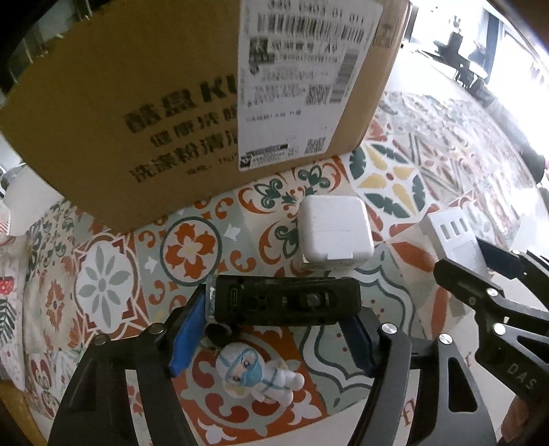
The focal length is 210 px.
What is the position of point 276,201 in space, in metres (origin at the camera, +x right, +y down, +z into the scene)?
(0.003, -0.025, 0.163)

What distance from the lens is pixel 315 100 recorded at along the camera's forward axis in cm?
10.8

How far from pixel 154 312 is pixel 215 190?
0.104 metres

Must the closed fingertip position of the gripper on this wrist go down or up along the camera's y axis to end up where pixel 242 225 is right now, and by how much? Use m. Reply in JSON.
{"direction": "up", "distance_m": 0.040}

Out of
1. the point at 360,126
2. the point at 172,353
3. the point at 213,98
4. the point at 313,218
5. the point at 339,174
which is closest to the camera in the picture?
the point at 172,353

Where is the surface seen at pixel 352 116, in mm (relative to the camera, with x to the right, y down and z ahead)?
(60, -87, 132)

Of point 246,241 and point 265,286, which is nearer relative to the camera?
point 265,286

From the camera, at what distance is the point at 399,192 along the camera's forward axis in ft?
0.544

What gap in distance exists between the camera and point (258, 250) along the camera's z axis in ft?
0.483

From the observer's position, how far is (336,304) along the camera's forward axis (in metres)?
0.080

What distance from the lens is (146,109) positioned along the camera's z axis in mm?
72

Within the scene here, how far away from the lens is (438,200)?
163mm

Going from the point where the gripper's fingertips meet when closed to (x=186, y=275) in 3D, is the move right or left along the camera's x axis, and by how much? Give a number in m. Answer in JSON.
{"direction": "left", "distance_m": 0.061}

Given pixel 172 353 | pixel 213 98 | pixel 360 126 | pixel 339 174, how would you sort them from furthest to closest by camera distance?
pixel 339 174, pixel 360 126, pixel 213 98, pixel 172 353

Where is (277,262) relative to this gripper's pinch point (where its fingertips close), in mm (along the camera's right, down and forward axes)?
(4, -15, 14)

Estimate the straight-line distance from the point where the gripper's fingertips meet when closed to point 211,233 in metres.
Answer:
0.061

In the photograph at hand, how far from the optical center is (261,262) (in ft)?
0.473

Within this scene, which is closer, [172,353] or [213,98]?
[172,353]

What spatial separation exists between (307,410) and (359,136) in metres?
0.219

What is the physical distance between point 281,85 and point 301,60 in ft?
0.060

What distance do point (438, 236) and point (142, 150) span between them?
0.187m

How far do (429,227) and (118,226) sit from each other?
9.19 inches

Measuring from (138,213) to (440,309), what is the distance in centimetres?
25.4

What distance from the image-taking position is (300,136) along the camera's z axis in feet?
0.444

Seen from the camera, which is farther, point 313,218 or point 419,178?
point 419,178

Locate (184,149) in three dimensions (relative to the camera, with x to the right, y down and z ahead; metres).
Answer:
(-0.050, -0.048, 0.106)

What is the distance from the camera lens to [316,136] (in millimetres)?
140
